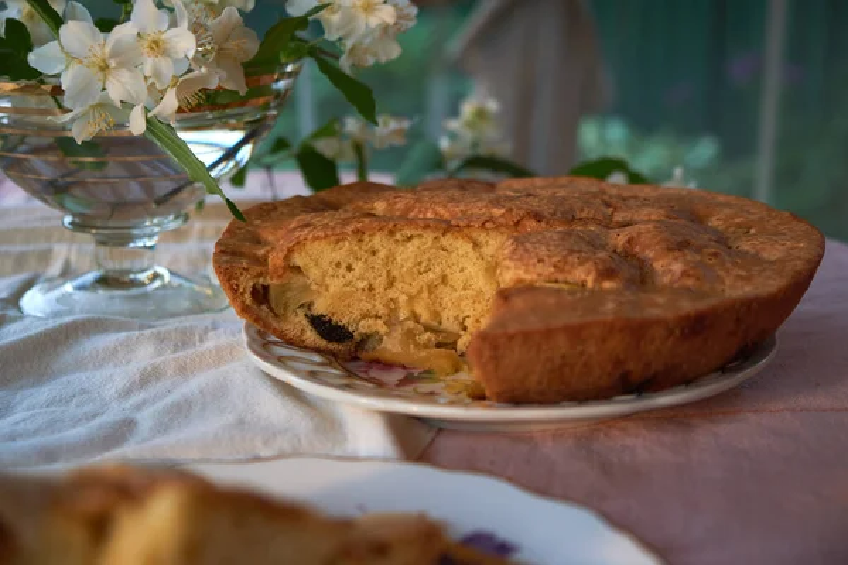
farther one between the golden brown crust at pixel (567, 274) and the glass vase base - The glass vase base.
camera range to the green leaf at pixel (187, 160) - 24.0 inches.
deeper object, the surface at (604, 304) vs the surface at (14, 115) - The surface at (14, 115).
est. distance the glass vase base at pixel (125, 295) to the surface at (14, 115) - 4.1 inches.
